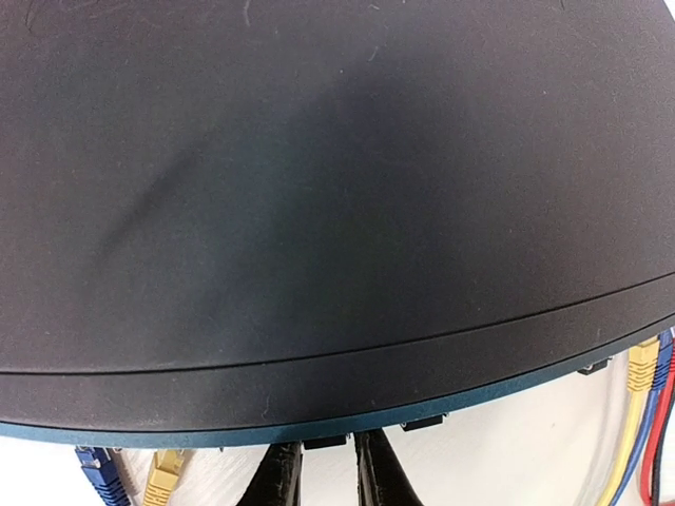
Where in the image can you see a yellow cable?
[641,369]

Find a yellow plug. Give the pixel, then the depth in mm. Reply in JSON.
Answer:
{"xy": [164, 477], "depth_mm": 100}

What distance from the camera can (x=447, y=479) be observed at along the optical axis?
4.89 inches

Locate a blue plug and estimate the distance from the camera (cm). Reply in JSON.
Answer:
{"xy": [100, 464], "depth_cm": 10.2}

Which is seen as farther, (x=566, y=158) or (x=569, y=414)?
(x=569, y=414)

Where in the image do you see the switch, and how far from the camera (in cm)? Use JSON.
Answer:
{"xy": [316, 211], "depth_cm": 8.3}

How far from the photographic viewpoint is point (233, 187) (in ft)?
0.27

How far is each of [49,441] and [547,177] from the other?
6.33 inches

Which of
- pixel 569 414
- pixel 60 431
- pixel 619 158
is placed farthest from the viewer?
pixel 569 414

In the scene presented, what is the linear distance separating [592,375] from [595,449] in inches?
1.76

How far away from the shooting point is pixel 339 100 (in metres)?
0.09

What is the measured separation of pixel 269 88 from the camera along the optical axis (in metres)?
0.08

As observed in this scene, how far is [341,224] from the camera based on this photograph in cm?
8.3

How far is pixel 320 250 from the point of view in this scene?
0.08 m

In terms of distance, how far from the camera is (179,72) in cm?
8.1

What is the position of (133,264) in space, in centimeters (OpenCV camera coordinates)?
(-4.7, 0.2, 7.8)

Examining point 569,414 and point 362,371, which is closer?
point 362,371

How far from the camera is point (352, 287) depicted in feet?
0.27

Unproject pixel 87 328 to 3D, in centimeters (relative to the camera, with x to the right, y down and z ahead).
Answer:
(-6.0, 1.9, 7.5)

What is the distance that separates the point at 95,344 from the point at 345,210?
70mm

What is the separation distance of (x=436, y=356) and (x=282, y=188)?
0.178 ft
